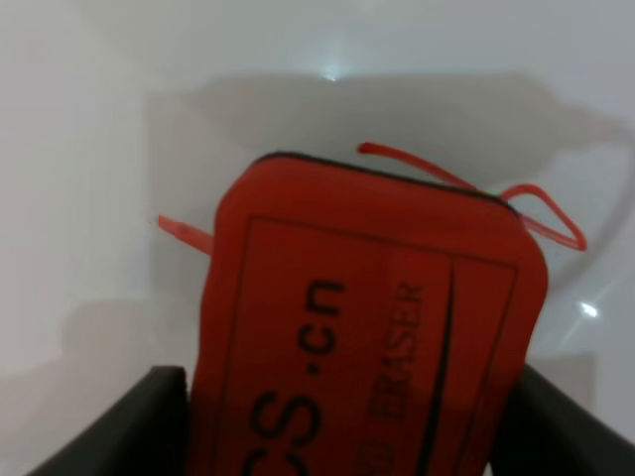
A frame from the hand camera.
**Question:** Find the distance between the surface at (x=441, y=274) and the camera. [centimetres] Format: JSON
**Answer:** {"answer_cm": 9.9}

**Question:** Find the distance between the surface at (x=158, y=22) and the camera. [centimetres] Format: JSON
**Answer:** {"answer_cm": 15.1}

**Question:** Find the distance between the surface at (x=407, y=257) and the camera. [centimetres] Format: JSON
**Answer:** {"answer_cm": 9.9}

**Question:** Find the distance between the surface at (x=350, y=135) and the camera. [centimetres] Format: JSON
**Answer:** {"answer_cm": 16.1}

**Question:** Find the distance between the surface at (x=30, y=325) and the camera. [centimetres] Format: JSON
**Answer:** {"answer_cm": 16.9}

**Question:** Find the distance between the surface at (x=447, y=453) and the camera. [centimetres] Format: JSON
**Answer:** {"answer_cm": 10.6}

